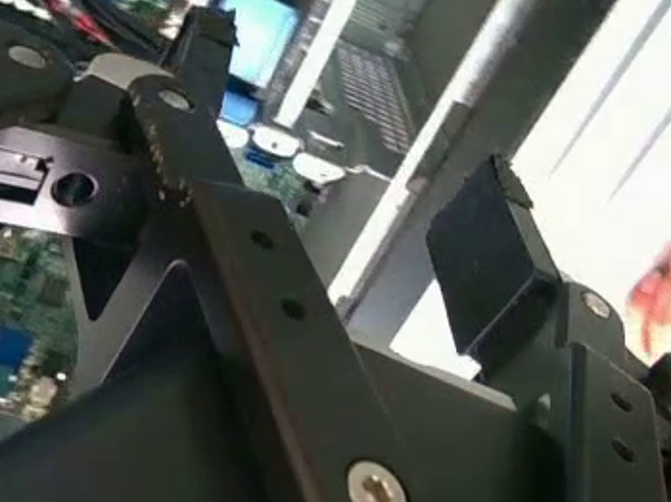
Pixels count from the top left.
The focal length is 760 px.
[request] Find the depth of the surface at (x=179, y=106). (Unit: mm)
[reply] 110
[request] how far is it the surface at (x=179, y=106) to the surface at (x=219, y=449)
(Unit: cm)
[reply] 5.7
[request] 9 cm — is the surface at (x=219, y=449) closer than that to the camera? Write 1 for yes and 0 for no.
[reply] 1
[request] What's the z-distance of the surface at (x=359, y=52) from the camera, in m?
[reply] 0.354
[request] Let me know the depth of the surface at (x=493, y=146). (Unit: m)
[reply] 0.222
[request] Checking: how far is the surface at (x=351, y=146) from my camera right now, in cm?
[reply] 25.5
